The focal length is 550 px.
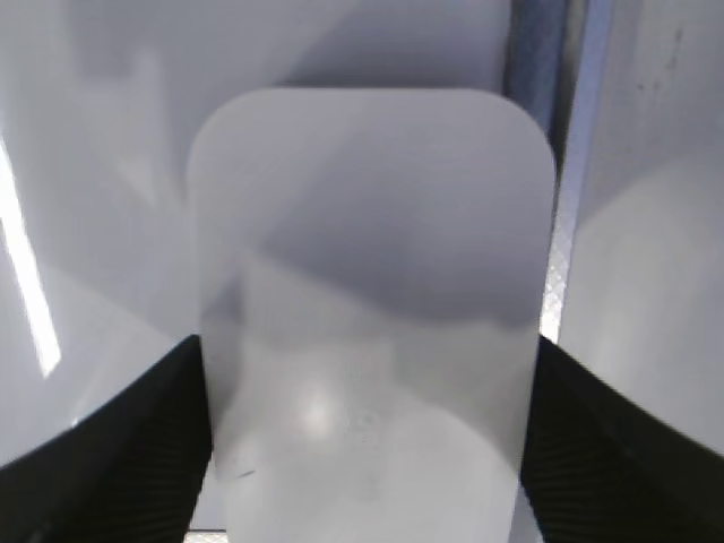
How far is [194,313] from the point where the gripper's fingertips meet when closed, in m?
0.048

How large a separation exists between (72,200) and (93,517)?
0.084 meters

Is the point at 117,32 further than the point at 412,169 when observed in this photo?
Yes

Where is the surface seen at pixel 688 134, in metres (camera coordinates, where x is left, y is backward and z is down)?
(-0.072, -0.125, -0.026)

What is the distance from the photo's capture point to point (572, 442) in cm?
8.9

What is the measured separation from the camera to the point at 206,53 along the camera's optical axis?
0.380 ft

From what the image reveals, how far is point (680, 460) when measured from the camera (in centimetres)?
7.3

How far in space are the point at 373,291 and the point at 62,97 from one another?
0.265 ft

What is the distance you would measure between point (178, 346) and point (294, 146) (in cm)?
4.7

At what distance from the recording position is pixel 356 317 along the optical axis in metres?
0.099

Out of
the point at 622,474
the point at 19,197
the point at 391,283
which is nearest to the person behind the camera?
the point at 622,474

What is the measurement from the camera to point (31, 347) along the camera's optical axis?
0.147m

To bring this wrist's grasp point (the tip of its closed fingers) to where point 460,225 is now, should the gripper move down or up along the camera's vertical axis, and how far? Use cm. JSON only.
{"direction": "up", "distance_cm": 3.0}

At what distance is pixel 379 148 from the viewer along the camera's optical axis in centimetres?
9.1

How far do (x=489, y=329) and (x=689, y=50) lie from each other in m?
0.074

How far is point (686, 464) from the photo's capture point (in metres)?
0.072

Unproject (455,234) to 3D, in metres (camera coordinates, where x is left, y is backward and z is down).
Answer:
(-0.015, -0.095, -0.003)

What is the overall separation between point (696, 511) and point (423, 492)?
59 millimetres

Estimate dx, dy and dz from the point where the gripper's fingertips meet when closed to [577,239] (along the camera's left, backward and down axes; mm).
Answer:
(-53, -15, -28)

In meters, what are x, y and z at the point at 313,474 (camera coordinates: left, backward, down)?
(0.010, -0.110, 0.044)

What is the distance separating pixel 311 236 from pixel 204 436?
48 mm

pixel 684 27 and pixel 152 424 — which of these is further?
pixel 684 27

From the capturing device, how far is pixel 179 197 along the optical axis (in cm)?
12.9

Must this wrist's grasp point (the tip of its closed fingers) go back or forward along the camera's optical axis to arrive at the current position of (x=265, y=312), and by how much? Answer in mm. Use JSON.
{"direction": "back", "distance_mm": 22}

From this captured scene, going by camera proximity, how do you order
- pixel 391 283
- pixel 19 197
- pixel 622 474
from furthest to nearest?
pixel 19 197 > pixel 391 283 > pixel 622 474

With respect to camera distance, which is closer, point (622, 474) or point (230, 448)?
point (622, 474)

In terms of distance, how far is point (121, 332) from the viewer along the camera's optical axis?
0.475ft
